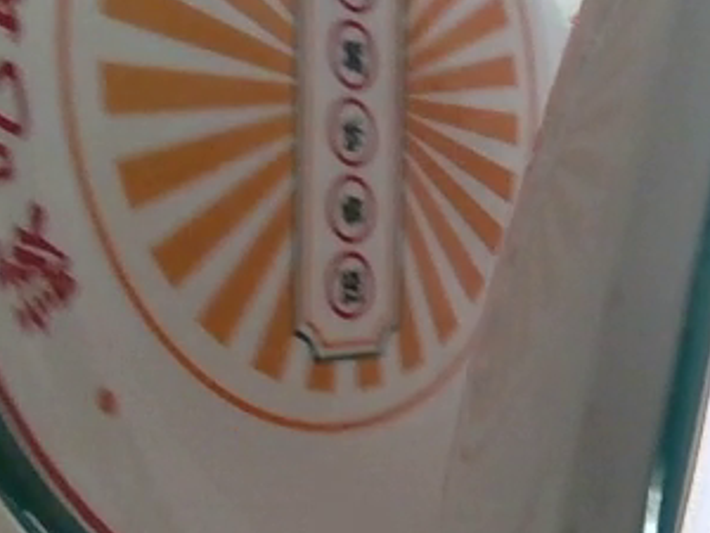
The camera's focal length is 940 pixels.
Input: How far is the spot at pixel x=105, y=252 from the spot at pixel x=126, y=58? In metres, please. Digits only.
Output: 0.029
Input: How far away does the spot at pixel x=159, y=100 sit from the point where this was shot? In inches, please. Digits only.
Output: 5.8
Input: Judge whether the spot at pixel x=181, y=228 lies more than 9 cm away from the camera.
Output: Yes.
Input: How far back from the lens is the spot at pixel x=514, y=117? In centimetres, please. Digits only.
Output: 21.9
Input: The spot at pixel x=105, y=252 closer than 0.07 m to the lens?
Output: No.
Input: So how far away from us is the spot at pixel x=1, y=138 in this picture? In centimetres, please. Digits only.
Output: 13.1
